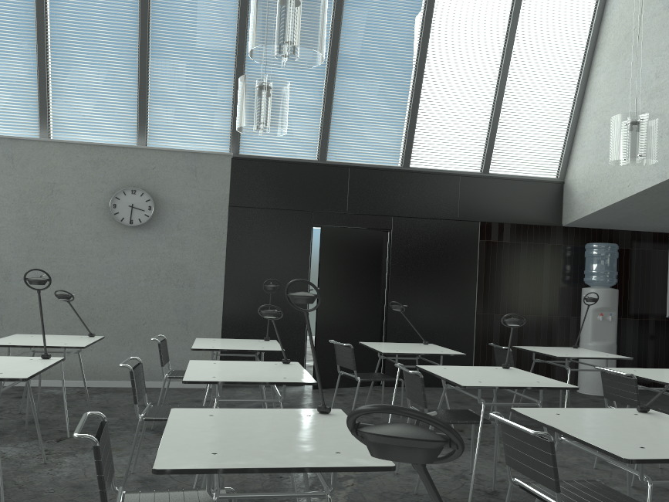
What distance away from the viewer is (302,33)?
124 inches

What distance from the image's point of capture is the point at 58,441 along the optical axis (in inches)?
189

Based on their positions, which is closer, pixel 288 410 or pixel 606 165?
pixel 288 410

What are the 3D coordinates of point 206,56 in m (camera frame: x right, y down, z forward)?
(-1.36, -2.07, 7.37)

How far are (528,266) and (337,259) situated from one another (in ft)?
7.81

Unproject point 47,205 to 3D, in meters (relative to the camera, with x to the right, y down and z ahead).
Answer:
(-2.94, -0.46, 7.10)

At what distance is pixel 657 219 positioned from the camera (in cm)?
792

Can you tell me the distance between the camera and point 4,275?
275 inches

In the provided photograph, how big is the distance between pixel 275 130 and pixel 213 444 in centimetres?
326

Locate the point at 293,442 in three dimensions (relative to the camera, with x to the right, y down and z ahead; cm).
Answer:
(-14, 64, 226)

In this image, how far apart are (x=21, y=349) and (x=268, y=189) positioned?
9.97 ft

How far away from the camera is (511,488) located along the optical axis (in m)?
2.76

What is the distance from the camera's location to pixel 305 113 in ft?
25.2

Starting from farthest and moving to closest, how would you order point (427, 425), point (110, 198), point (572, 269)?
point (572, 269) > point (110, 198) > point (427, 425)

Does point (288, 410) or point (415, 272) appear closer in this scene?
point (288, 410)

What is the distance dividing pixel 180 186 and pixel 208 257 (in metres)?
0.81

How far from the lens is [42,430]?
511 centimetres

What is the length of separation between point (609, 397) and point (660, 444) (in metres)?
2.18

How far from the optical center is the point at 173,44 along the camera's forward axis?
23.9 feet

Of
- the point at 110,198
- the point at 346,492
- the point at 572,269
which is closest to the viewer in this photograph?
the point at 346,492

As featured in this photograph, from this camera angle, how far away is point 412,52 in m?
7.64

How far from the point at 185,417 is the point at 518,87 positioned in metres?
6.47
